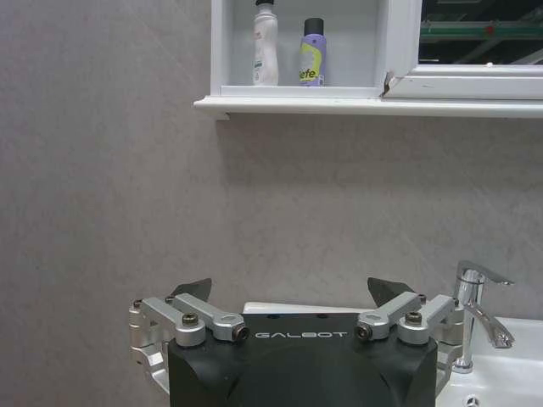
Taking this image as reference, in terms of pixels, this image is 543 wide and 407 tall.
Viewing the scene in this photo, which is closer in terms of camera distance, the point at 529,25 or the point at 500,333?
the point at 500,333

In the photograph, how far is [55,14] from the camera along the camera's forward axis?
0.641 meters

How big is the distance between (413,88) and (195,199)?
0.428 metres

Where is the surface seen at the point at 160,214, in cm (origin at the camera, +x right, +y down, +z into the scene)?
(-22.3, 1.4, 66.9)

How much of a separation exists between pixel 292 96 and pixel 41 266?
630mm

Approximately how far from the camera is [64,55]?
649 millimetres

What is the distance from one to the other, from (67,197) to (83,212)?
0.146ft

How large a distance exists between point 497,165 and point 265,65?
0.447 m

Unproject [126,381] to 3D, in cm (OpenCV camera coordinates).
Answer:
(-31.8, 37.9, 72.6)

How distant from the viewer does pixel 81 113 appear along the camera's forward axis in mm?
659

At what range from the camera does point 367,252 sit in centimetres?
63.6

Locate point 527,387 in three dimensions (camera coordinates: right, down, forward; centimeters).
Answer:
(40.9, 28.7, 53.2)

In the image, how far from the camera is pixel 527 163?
59.0cm

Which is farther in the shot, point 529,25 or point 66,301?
point 66,301

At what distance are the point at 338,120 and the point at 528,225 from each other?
39.6cm

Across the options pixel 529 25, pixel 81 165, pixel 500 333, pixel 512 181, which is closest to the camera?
pixel 500 333

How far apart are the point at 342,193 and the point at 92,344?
62.3 centimetres

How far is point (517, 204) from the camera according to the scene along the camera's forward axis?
60.0 centimetres

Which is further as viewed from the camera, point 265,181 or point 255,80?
point 265,181

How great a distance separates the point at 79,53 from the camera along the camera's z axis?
64.6 cm

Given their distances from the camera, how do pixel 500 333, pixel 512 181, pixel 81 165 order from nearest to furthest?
1. pixel 500 333
2. pixel 512 181
3. pixel 81 165

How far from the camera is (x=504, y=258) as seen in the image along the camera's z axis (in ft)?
2.012

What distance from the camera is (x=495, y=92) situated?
478mm
